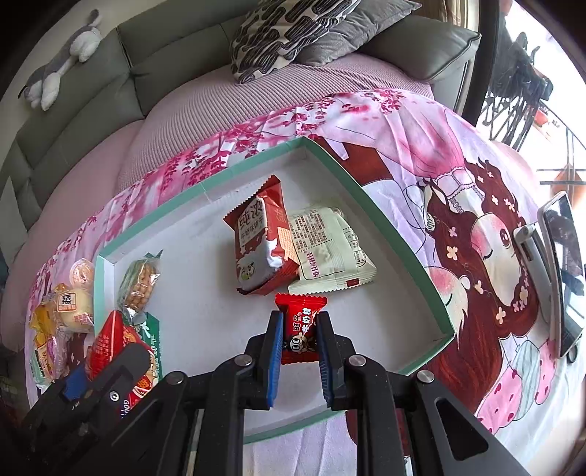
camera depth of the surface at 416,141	0.229 meters
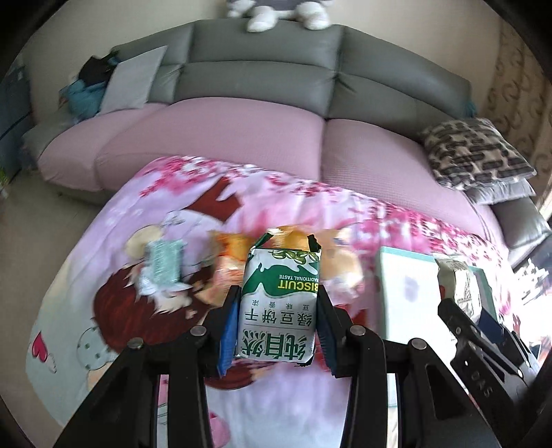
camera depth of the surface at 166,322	0.220 meters
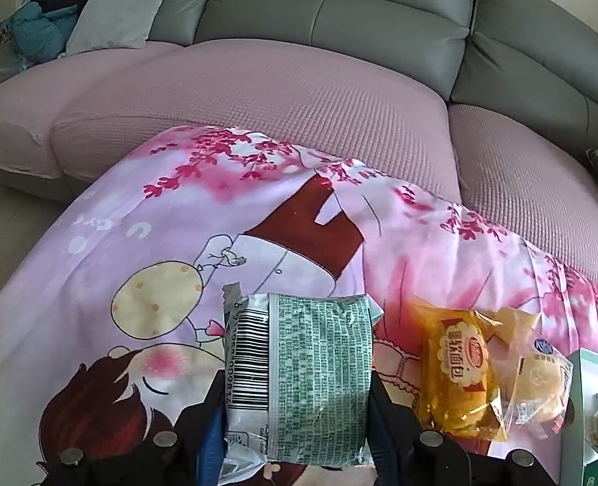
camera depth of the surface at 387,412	0.083 meters
